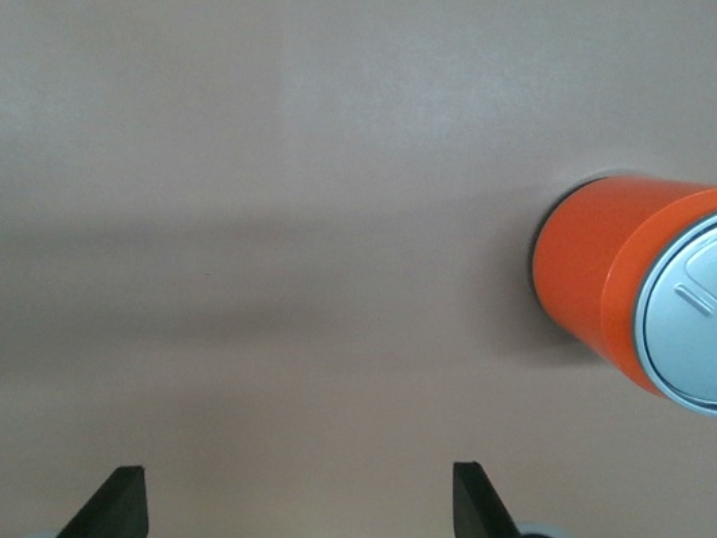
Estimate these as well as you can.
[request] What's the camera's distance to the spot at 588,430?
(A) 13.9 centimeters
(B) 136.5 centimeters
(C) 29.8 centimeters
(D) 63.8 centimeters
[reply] (D)
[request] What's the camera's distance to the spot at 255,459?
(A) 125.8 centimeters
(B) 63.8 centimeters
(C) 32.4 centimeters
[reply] (B)
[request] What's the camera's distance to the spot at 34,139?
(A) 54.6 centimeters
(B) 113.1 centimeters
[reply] (A)
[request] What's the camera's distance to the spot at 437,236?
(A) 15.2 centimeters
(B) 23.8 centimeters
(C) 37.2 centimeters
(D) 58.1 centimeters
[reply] (D)
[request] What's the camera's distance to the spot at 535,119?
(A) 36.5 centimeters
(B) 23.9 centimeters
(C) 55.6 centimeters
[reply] (C)
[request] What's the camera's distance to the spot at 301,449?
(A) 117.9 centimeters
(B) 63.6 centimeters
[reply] (B)
